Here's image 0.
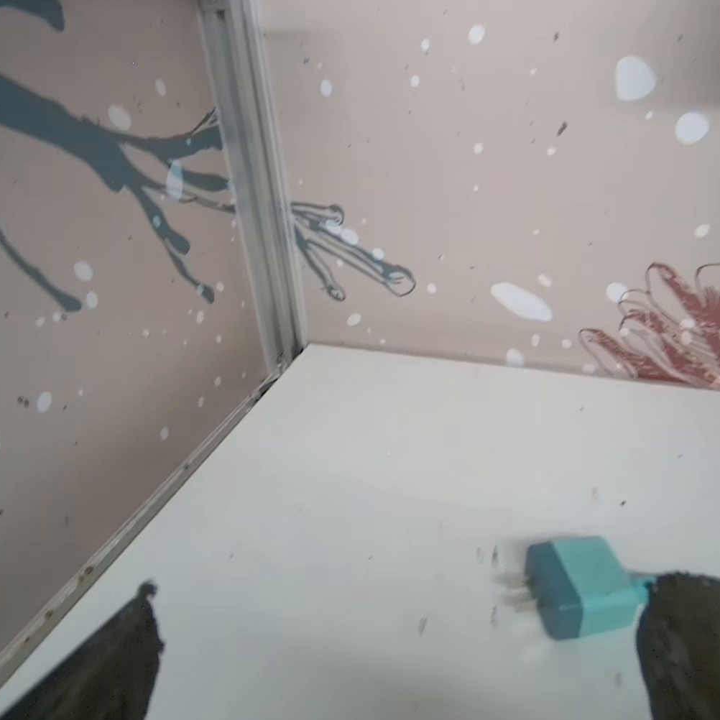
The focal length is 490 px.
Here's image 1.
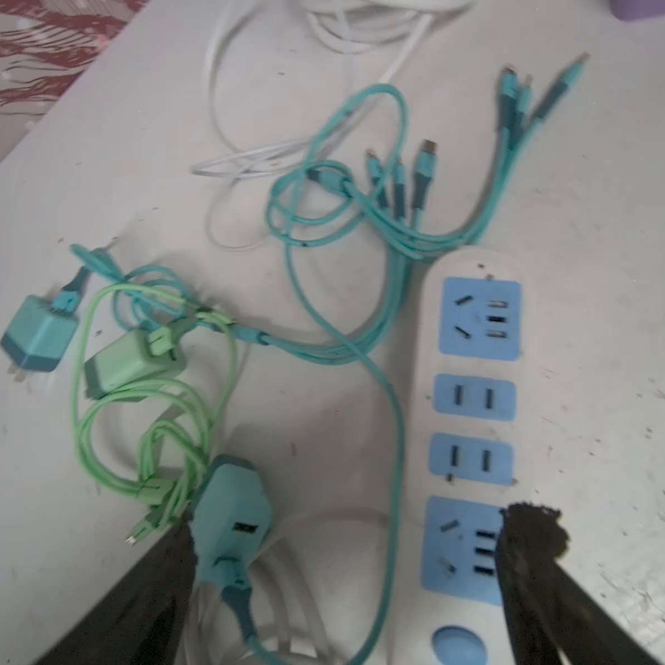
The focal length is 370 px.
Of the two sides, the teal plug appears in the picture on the left.
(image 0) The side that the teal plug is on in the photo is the right.
